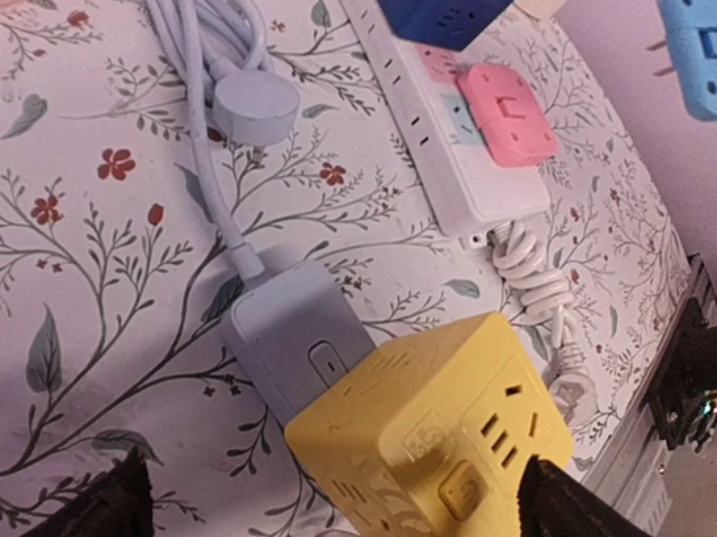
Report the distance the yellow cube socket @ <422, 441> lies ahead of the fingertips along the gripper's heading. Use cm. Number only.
1.0
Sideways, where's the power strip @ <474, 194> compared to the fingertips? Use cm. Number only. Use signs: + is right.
7.1
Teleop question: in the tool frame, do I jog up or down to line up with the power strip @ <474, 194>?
up
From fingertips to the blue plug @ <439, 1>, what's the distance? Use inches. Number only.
9.2
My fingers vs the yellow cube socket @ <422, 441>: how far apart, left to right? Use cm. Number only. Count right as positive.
2.0
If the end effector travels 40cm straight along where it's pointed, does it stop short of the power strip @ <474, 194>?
no
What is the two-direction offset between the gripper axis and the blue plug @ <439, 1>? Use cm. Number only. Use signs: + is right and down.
5.6, -12.5
